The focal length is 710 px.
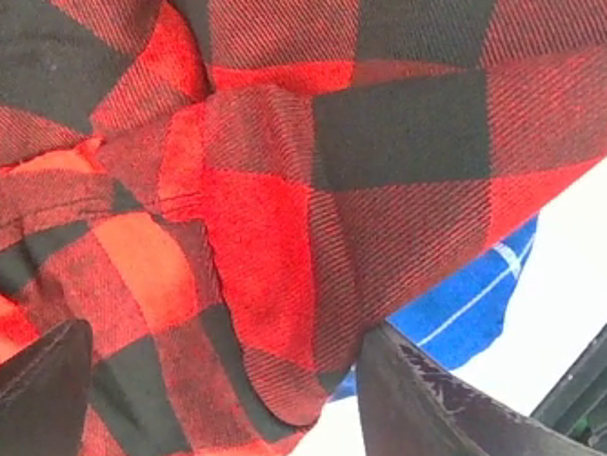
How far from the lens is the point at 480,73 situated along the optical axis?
0.424 ft

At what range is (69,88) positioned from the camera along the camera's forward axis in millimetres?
176

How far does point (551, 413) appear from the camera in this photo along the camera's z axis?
1.028 feet

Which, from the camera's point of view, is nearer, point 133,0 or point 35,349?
point 35,349

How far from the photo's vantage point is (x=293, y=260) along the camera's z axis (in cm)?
16.4

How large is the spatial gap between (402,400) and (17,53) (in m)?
0.128

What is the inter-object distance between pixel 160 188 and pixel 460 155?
0.289 ft

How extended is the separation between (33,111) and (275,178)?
0.233 ft

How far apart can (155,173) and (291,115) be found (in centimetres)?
4.5

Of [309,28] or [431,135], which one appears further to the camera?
[309,28]

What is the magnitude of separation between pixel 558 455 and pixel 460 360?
0.489 feet

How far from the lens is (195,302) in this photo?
20.5cm

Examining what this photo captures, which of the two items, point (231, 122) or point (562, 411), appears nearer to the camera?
point (231, 122)

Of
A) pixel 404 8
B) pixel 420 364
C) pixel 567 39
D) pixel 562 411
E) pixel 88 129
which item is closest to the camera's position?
pixel 420 364

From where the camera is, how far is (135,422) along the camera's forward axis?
0.223 meters

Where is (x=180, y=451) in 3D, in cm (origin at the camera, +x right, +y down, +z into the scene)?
(-4.0, 7.2, 22.8)

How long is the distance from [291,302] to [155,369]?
7.0 centimetres

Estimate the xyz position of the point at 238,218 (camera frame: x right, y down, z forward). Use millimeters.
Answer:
(-16, -2, 169)

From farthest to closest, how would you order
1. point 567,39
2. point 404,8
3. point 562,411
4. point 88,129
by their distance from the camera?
point 562,411, point 88,129, point 404,8, point 567,39

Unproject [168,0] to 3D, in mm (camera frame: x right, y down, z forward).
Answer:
(-33, -56, 171)

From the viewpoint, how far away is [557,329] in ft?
0.943

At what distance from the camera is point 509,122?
12.5 centimetres

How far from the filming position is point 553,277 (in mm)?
274
